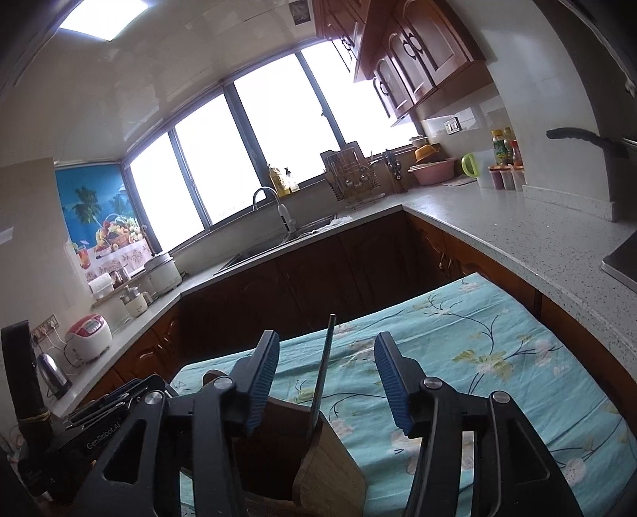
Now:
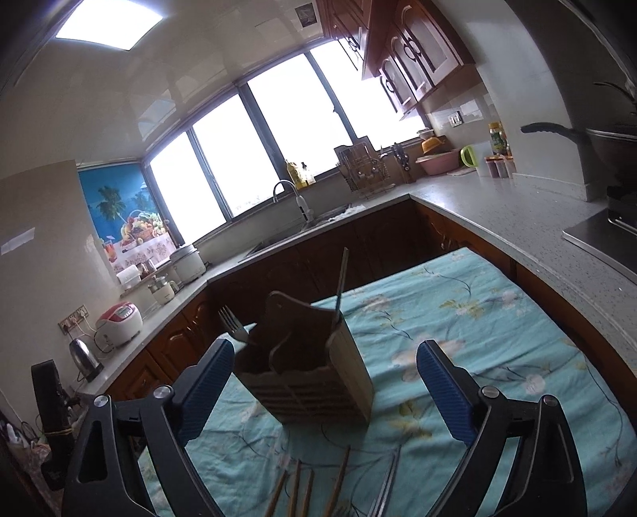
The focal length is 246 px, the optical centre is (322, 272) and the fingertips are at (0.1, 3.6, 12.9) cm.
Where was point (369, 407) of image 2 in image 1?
[360, 510]
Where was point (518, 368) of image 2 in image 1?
[559, 453]
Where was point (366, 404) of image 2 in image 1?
[355, 510]
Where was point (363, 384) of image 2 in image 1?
[351, 489]
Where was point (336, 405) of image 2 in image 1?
out of view
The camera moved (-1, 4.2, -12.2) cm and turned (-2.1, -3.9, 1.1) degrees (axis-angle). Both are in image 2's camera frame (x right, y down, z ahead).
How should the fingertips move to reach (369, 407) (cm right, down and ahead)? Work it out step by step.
Same point in image 1: (360, 510)
Lens distortion: too large to triangulate
Estimated depth ≈ 26.5 cm
Right of the camera ≈ 5.7 cm
Down from the camera ≈ 16.6 cm
From the fingertips = (right, down, depth) - fingertips = (5.7, 16.6, 26.5) - (0.1, 3.6, 12.9) = (5.6, 13.0, 13.6) cm
Between the fingers? no
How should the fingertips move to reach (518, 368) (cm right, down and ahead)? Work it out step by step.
Same point in image 1: (559, 453)
Lens distortion: too large to triangulate
Estimated depth ≈ 20.3 cm
Right of the camera ≈ 23.0 cm
Down from the camera ≈ 11.3 cm
From the fingertips = (right, down, depth) - fingertips = (23.0, 11.3, 20.3) - (0.1, 3.6, 12.9) = (22.9, 7.7, 7.4) cm
Between the fingers? no
